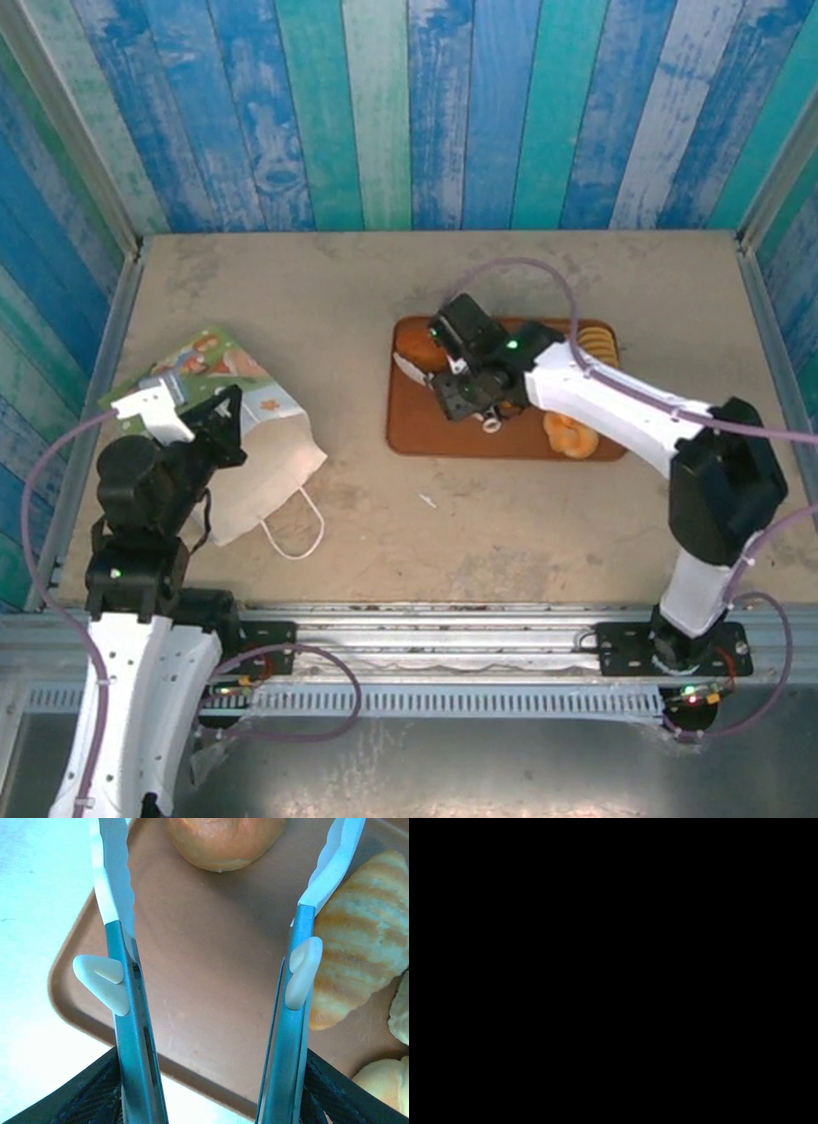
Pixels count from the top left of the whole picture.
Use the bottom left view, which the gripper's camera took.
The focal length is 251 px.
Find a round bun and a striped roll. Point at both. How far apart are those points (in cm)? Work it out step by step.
Round bun: pixel (224, 840), depth ≈ 16.4 cm
Striped roll: pixel (358, 932), depth ≈ 15.9 cm
Offset in the image plane ≈ 10.6 cm
Depth offset = 16.4 − 15.9 = 0.5 cm
Straight-line distance = √(offset in the image plane² + depth offset²) = √(10.6² + 0.5²) = 10.6 cm
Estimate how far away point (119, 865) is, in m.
0.109
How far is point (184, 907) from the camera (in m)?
0.200
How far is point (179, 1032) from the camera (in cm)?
20.0
